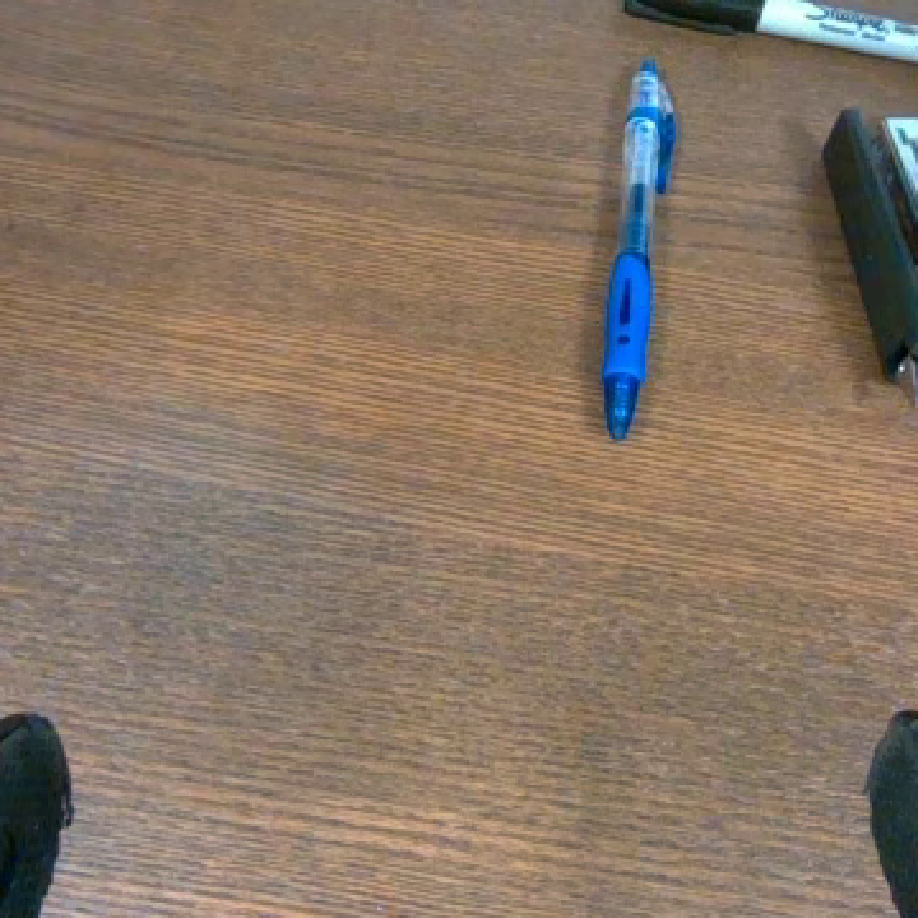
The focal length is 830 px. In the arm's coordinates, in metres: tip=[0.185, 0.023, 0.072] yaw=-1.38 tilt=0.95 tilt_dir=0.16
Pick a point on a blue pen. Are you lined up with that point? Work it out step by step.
Blue pen: pixel (648, 126)
Where the gripper would land if it went straight down: (456, 819)
Gap right in the picture ≈ 0.056 m
Gap up in the picture ≈ 0.197 m
Picture right, in the arm's axes = (cos(yaw), sin(yaw)) = (cos(-1.38), sin(-1.38)) = (0.190, -0.982)
Picture up, in the arm's axes = (-sin(yaw), cos(yaw)) = (0.982, 0.190)
Move = gap right × picture right + gap up × picture up = 0.056 × (0.190, -0.982) + 0.197 × (0.982, 0.190) = (0.204, -0.018) m
Target = tip + move = (0.185, 0.023) + (0.204, -0.018) = (0.389, 0.005) m
Length of the move = √(0.204² + (-0.018)²) = 0.205 m
Lined up (within 0.02 m)? 0.205 ≥ 0.02, so no
